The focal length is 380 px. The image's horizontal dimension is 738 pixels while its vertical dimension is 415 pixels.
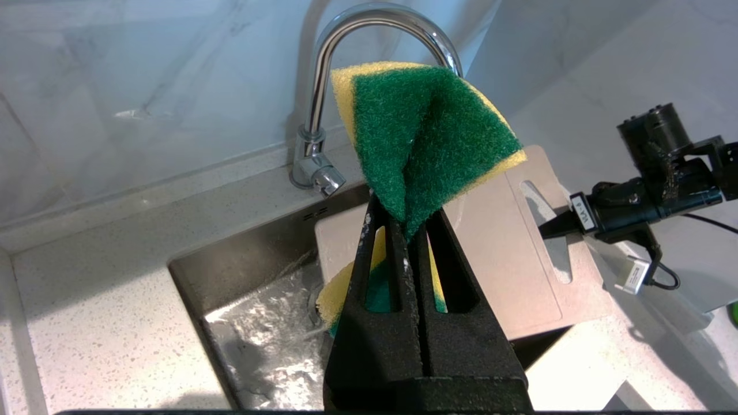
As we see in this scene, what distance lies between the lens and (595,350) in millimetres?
515

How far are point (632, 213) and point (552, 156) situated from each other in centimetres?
32.1

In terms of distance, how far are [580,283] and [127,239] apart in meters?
0.57

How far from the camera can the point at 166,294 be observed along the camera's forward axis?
469 mm

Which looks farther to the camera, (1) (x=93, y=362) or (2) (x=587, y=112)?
(2) (x=587, y=112)

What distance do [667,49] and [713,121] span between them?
4.30 inches

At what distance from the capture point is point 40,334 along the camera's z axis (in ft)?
1.36

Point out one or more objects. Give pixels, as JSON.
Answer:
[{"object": "cutting board", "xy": [508, 254]}, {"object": "folded green-and-yellow sponge", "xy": [427, 132]}]

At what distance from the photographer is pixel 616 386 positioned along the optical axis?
1.600 ft

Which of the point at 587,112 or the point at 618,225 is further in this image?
the point at 587,112

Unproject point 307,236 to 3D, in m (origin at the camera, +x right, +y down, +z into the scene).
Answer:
(-0.112, 0.042, 0.667)

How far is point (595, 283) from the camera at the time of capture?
416 mm

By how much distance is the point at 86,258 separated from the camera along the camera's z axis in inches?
18.61

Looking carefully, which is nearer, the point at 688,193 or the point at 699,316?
the point at 688,193

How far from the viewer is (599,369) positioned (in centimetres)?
49.9

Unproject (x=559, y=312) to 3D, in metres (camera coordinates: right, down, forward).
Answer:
(0.209, 0.111, 0.410)

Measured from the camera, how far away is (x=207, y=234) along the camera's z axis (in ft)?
1.74

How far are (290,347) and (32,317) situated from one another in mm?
358
